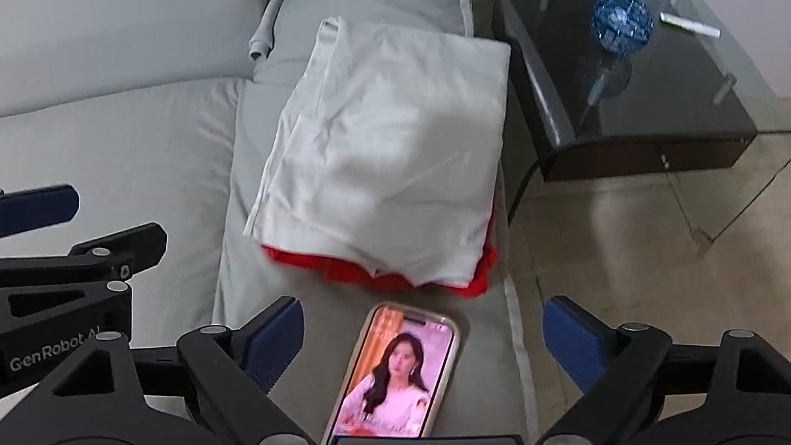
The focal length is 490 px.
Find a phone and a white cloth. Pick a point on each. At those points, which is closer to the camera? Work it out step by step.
Phone: at (406, 353), depth: about 39.7 cm
White cloth: at (380, 170), depth: about 43.9 cm
Depths: 39.7 < 43.9
Answer: phone
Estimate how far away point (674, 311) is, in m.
0.884
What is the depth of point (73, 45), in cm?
60.7
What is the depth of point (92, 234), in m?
0.508
